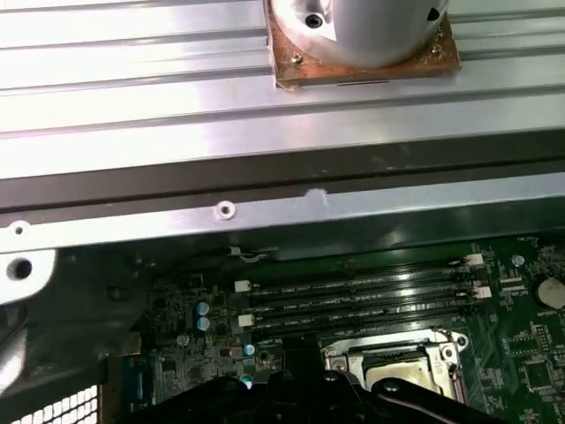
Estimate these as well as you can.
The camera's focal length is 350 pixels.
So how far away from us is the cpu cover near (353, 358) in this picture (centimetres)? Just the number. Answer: 21.3
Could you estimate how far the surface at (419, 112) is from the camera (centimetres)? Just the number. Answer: 28.9
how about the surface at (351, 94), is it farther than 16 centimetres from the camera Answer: yes
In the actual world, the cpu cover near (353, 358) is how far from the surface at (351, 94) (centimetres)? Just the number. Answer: 20.3
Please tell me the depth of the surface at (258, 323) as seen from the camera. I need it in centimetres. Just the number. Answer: 21.9
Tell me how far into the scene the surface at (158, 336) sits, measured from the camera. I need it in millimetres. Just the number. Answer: 219
